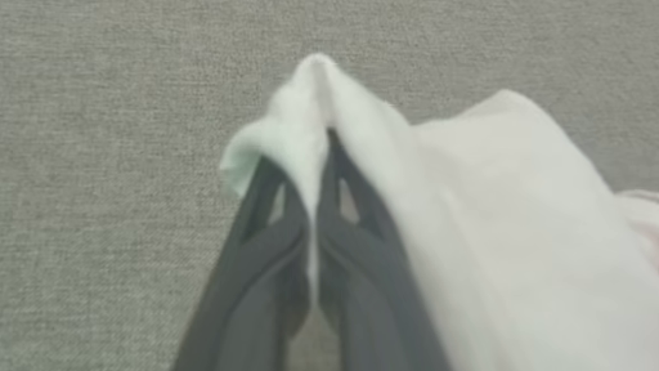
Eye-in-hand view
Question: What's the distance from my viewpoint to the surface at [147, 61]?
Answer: About 0.217 m from the camera.

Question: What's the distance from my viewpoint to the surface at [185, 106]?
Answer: About 0.206 m from the camera.

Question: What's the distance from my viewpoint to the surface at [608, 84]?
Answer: About 0.246 m from the camera.

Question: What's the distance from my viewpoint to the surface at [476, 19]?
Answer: About 0.260 m from the camera.

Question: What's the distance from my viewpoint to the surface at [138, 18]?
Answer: About 0.230 m from the camera.

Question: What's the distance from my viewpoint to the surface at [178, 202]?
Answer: About 0.185 m from the camera.

